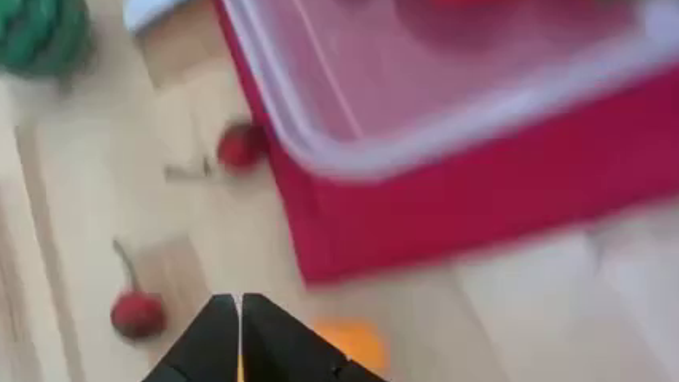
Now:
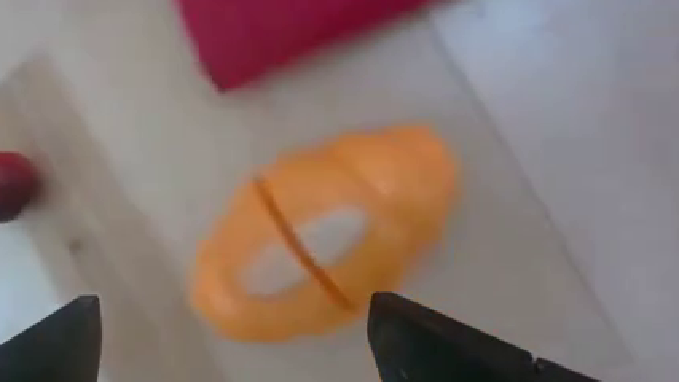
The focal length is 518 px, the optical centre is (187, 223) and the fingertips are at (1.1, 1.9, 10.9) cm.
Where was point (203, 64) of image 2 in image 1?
[300, 267]
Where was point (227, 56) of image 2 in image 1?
[318, 264]
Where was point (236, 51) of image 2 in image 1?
[327, 263]
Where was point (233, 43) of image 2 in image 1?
[327, 258]
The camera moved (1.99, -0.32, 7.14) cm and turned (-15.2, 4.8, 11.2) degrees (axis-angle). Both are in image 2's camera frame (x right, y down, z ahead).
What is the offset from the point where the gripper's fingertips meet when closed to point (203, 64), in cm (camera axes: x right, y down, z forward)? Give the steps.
Same point in image 1: (300, 267)
Lens distortion: small
With the camera's turn undone = (300, 267) rotated by (15.2, -4.8, -11.2) degrees = (250, 111)
Parallax in x = 250 - 203 = 47 px
Pixels from centre = 250 - 187 = 63 px
Depth = (focal length * move right - pixels from centre * move ahead) / parallax = (518 * 1.99 - 63 * 7.14) / 47 = (1030.82 - 449.82) / 47 = 581 / 47 = 12.4 cm
Right of the camera = (x - centre x) * depth / focal length = (203 - 187) * 12.4 / 518 = 0.4 cm
Down from the camera = (y - centre y) * depth / focal length = (64 - 223) * 12.4 / 518 = -3.8 cm
Offset = (right, down, depth) - fingertips = (0.4, -3.8, 12.4) - (1.1, 1.9, 10.9) = (-0.7, -5.7, 1.5) cm
Between the fingers? no
